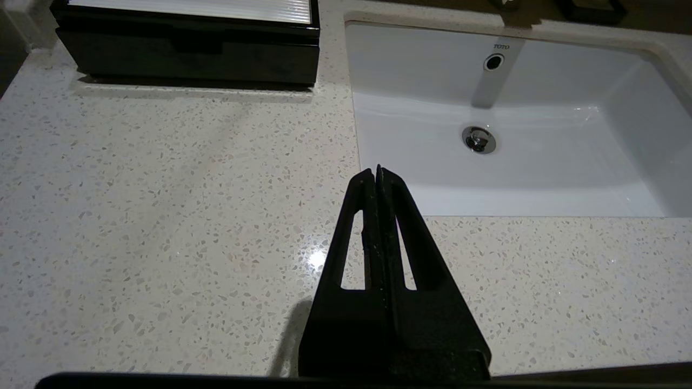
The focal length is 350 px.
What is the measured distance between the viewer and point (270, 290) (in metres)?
0.26

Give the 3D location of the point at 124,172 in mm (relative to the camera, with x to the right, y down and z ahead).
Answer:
(-183, -23, 287)

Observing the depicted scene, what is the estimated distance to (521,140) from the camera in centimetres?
58.8

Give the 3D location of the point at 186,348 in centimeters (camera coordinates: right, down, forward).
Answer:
(-10.6, 9.8, 23.0)

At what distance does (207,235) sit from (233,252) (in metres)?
0.03

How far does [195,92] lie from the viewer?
1.121ft

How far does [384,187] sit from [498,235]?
0.777ft

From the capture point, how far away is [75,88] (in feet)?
1.05

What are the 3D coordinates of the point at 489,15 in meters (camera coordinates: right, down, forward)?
(0.206, -0.267, 0.504)

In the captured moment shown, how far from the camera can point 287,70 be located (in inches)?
13.36

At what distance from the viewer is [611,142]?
58.4 cm

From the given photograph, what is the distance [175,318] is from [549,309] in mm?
283

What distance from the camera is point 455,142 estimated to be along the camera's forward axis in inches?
22.36

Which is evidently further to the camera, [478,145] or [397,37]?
[478,145]

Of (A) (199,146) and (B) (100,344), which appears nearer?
(B) (100,344)

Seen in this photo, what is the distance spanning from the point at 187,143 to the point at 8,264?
0.15 metres

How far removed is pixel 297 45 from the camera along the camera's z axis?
1.033ft

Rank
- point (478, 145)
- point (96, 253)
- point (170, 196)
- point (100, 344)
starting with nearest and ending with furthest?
point (100, 344)
point (96, 253)
point (170, 196)
point (478, 145)

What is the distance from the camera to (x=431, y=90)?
22.52 inches

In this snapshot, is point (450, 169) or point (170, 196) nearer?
point (170, 196)

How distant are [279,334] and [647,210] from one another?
0.57 meters

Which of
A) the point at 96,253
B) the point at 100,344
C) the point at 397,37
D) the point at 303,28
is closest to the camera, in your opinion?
the point at 100,344

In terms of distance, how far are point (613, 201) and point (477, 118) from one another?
0.24m
